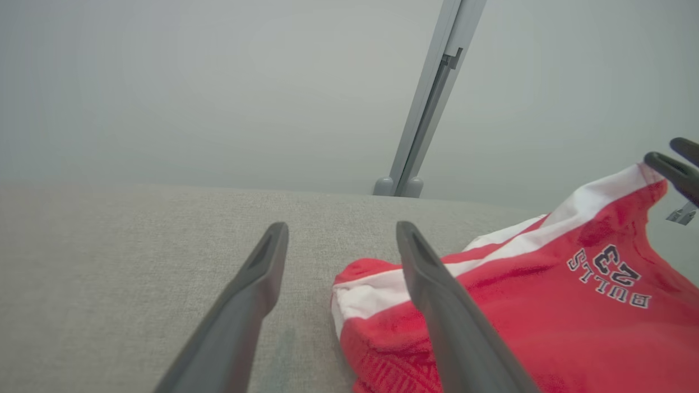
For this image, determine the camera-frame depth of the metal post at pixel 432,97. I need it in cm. 50.8 cm.
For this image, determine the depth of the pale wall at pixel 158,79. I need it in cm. 41.9 cm.
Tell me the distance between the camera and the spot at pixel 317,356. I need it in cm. 13.8 cm.
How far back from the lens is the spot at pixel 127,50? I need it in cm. 39.0 cm.
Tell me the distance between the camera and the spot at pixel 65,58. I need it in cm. 38.0 cm.
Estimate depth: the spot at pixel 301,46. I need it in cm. 42.9 cm.
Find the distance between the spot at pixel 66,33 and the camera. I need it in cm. 36.4 cm.
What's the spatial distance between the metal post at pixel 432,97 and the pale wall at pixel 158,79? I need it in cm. 45.2 cm.
